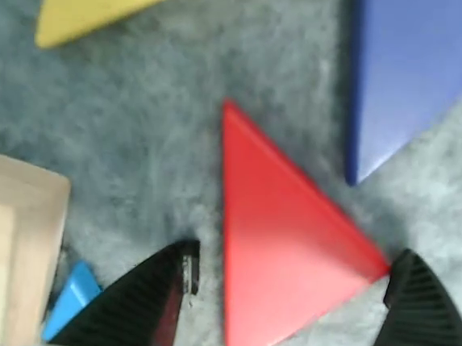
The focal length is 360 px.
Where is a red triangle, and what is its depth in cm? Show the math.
Pixel: (278, 249)
Opposite edges: (224, 234), (363, 233)
Size in pixels = √((363 - 224)² + (234 - 233)²) = 139 px
Real size ≈ 4.0 cm
Depth = focal length × real size / size in pixels = 360 × 4.0 / 139 = 10.4 cm
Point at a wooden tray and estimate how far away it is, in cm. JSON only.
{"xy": [4, 249], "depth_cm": 11.6}
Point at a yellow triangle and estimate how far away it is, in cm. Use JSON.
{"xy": [101, 6], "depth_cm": 7.7}
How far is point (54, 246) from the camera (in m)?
0.111
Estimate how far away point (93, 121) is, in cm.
9.8
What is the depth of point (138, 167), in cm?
10.3
